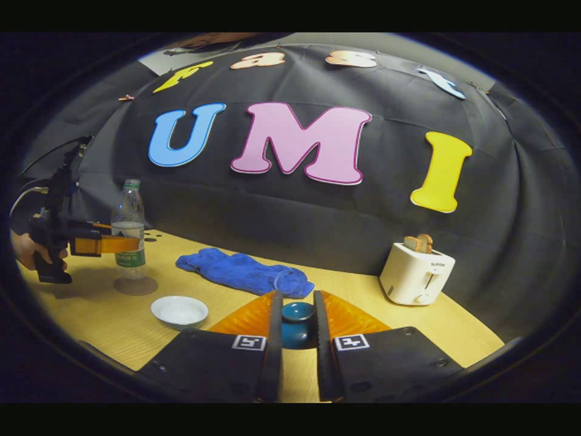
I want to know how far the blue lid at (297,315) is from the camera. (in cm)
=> 10.4
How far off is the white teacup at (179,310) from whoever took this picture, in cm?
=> 21.0
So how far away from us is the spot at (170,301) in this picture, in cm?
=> 21.7
